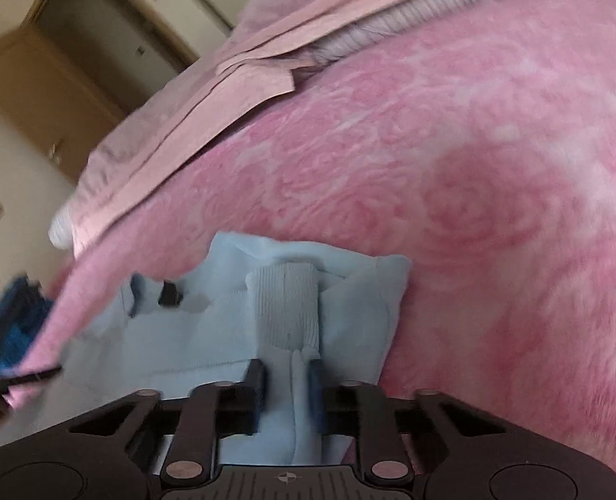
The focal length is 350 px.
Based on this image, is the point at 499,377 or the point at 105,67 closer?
the point at 499,377

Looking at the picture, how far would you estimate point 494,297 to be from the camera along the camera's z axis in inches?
5.17

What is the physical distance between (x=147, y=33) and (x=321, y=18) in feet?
8.152

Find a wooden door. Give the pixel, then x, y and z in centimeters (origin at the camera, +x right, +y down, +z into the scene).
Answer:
[39,87], at (-150.3, -100.0, 142.7)

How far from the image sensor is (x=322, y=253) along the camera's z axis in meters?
0.178

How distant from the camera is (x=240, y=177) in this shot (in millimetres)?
445

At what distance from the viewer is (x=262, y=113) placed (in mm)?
576

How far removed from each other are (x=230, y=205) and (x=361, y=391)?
345 mm

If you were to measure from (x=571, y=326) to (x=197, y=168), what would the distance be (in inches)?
24.17

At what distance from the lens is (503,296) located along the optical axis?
129 mm

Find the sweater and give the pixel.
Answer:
(213, 331)

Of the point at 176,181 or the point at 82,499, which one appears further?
the point at 176,181

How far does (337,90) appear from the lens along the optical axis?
0.455 meters

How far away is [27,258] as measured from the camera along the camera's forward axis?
1358 mm

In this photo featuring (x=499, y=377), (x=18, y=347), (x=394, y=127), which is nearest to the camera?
(x=499, y=377)

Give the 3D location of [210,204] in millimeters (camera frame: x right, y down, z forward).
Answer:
(-127, -62, 449)

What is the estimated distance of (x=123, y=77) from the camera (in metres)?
2.304

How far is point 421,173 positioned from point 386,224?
50 mm

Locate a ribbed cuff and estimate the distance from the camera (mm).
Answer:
[288,303], 139 mm

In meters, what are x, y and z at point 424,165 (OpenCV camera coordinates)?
(0.080, -0.059, 0.229)
